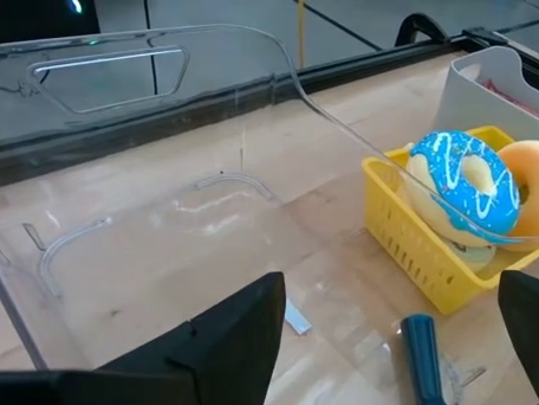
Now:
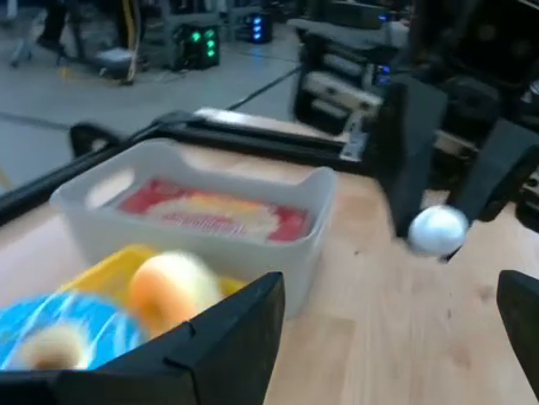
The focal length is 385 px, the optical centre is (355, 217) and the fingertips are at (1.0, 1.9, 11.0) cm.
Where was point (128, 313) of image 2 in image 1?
[511, 172]
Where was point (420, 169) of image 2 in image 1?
out of view
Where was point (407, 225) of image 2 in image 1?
out of view
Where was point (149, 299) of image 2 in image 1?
[522, 169]
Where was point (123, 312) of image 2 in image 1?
[510, 170]
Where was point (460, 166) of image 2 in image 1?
out of view
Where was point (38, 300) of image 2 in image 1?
[466, 135]
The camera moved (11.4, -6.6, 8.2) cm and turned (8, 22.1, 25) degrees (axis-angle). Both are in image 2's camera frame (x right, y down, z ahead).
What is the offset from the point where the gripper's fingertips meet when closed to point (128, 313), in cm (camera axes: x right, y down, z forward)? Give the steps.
In image 1: (511, 172)
Lens distortion: small
With the camera's turn undone = (511, 172) rotated by (-8, -22.1, -25) degrees = (339, 200)
Disparity in x = 339 - 128 = 211 px
Pixels from centre = 339 - 355 = -16 px
Depth = (focal length * move right - pixels from centre * move ahead) / disparity = (385 * 11.4 - (-16) * 8.2) / 211 = (4389 - (-131.2)) / 211 = 4520.2 / 211 = 21.4 cm
Right of the camera ≈ -12.8 cm
Down from the camera ≈ 5.4 cm
Offset = (right, down, depth) - fingertips = (-12.8, 5.4, 21.4) - (1.0, 1.9, 11.0) = (-13.8, 3.5, 10.4) cm
Would closing now pinch that exact spot? no
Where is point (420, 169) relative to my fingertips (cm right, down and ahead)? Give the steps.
In image 1: out of view, so can't triangulate
Depth by eye ≈ 16.5 cm
Right of the camera = (x - centre x) * depth / focal length = (420 - 355) * 16.5 / 385 = 2.8 cm
Down from the camera = (y - centre y) * depth / focal length = (169 - 217) * 16.5 / 385 = -2.1 cm
Offset = (right, down, depth) - fingertips = (2.8, -2.1, 16.5) - (1.0, 1.9, 11.0) = (1.8, -4.0, 5.5) cm
Would closing now pinch that exact spot? no
